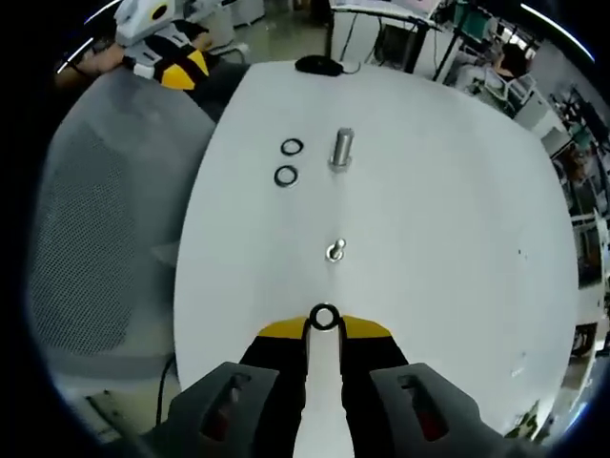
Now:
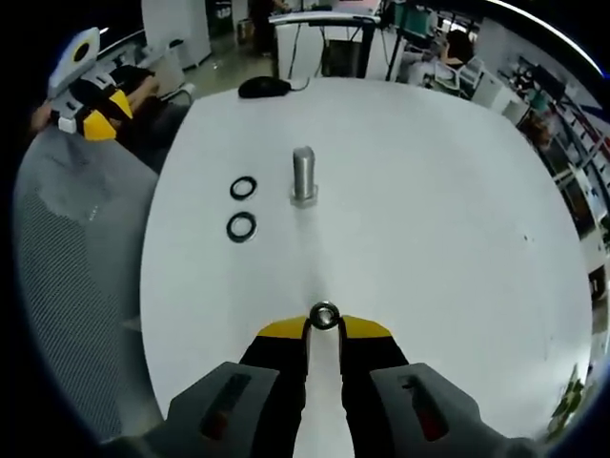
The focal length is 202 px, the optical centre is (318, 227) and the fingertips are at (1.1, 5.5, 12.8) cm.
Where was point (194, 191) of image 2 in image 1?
[249, 142]
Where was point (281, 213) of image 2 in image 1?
[319, 172]
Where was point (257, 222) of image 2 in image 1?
[299, 175]
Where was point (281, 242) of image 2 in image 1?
[315, 194]
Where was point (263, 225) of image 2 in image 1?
[303, 179]
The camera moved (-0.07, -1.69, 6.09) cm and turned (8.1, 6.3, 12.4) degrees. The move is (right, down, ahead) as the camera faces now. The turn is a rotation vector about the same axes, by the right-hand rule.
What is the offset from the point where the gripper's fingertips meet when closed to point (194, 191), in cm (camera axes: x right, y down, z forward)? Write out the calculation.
In image 1: (249, 142)
Lens distortion: too large to triangulate
Estimated depth ≈ 22.6 cm
Right of the camera ≈ -16.2 cm
Down from the camera ≈ -4.8 cm
Offset = (right, down, depth) - fingertips = (-16.2, -4.8, 22.6) - (1.1, 5.5, 12.8) = (-17.3, -10.3, 9.8) cm
Would closing now pinch that exact spot? no
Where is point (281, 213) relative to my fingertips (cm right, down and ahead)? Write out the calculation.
In image 1: (319, 172)
Lens distortion: small
With the camera's turn undone = (319, 172) rotated by (-8.1, -6.3, -12.4) degrees = (289, 205)
Shift in x = 289 - 281 = 8 px, too small to triangulate
Estimated depth ≈ 21.6 cm
Right of the camera = (x - centre x) * depth / focal length = (281 - 318) * 21.6 / 202 = -4.0 cm
Down from the camera = (y - centre y) * depth / focal length = (213 - 227) * 21.6 / 202 = -1.5 cm
Offset = (right, down, depth) - fingertips = (-4.0, -1.5, 21.6) - (1.1, 5.5, 12.8) = (-5.1, -7.0, 8.8) cm
Would closing now pinch that exact spot? no
